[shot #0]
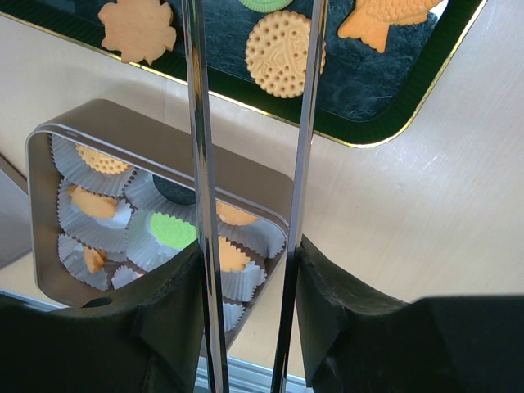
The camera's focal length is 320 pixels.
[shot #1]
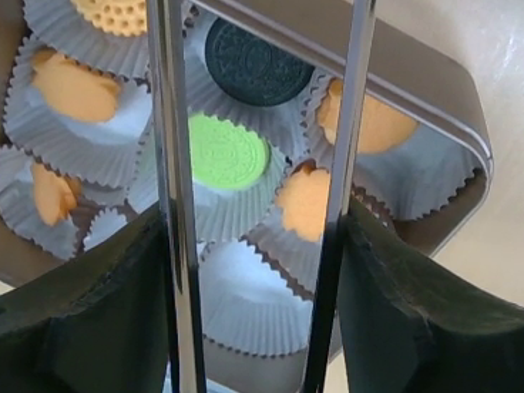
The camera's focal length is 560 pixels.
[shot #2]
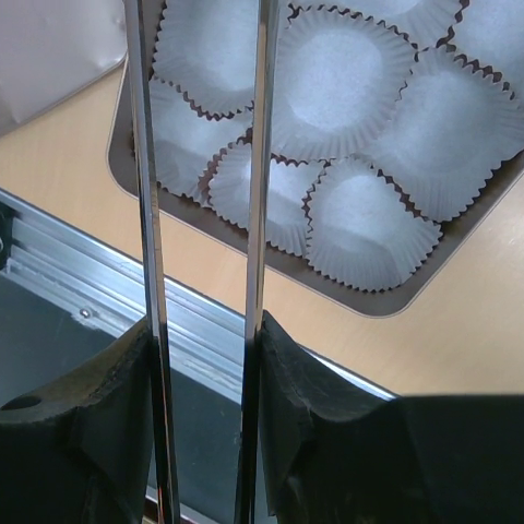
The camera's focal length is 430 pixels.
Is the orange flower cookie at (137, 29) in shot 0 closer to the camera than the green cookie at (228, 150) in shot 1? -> Yes
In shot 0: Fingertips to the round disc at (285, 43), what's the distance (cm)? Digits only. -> 11.6
